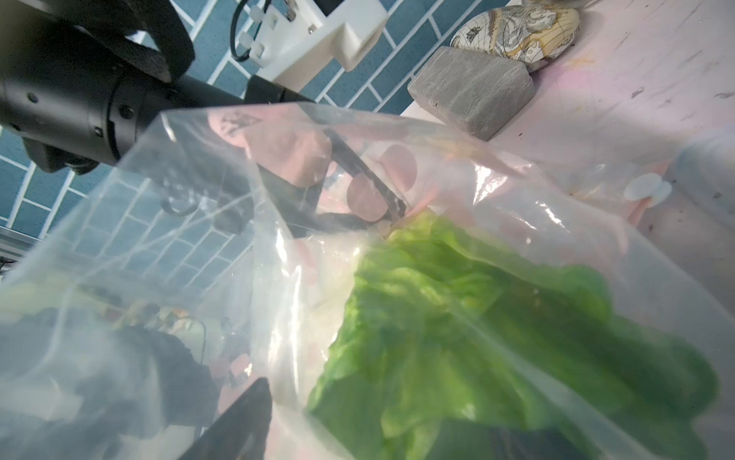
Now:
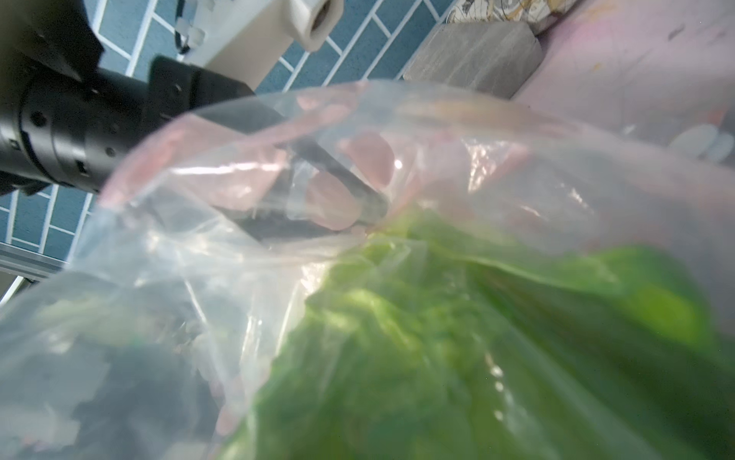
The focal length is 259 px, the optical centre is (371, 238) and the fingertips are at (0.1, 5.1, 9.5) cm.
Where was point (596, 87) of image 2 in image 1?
[576, 127]
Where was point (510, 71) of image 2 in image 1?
[508, 101]
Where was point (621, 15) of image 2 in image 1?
[598, 69]
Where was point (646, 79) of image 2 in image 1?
[613, 127]
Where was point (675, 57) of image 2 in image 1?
[635, 113]
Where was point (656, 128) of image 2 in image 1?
[619, 171]
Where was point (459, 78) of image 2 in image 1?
[464, 101]
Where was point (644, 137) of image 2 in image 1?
[608, 177]
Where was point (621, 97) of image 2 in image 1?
[595, 139]
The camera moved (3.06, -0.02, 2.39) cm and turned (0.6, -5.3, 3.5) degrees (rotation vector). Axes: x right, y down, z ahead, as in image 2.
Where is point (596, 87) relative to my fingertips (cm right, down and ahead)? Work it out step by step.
Match in image 1: (576, 127)
Lens distortion: small
Without the rotation = (576, 127) rotated by (-0.6, 5.3, -3.5) degrees = (609, 107)
Parallax in y = 107 - 87 = 20 px
Pixels from centre = 107 - 238 = -131 px
Depth = (focal length * move down - pixels from centre * move ahead) / parallax = (259 * (-0.02) - (-131) * 2.39) / 20 = (-5.18 - (-313.09)) / 20 = 307.91 / 20 = 15.4 cm
Right of the camera ~ 13.4 cm
Down from the camera ~ -8.4 cm
Offset = (right, down, depth) - fingertips = (13.4, -8.4, 15.4) - (0.1, 5.1, 9.5) = (13.3, -13.5, 5.9) cm
Would the fingertips close on that exact spot? no
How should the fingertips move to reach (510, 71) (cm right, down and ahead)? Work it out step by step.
Match in image 1: (508, 101)
Lens distortion: small
Without the rotation = (508, 101) rotated by (-0.6, 5.3, -3.5) degrees = (530, 88)
Parallax in x = 530 - 510 = 20 px
Pixels from centre = 530 - 371 = 159 px
Depth = (focal length * move right - pixels from centre * move ahead) / parallax = (259 * 3.06 - 159 * 2.39) / 20 = (792.54 - 380.01) / 20 = 412.53 / 20 = 20.6 cm
Right of the camera ~ 11.1 cm
Down from the camera ~ -12.5 cm
Offset = (right, down, depth) - fingertips = (11.1, -12.5, 20.6) - (0.1, 5.1, 9.5) = (11.0, -17.6, 11.1) cm
Would the fingertips close on that exact spot? no
